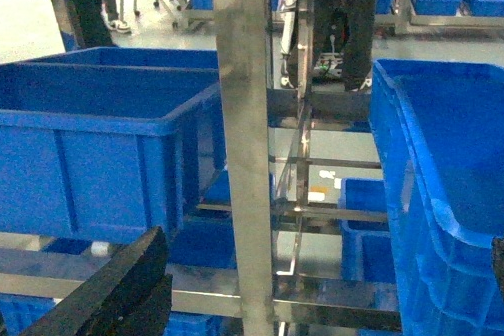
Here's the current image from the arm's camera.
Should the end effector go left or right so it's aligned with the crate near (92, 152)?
Hmm, left.
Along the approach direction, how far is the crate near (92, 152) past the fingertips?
About 32.2 centimetres along the axis.
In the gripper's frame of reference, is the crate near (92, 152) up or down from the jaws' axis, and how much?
Go 18.0 centimetres down.
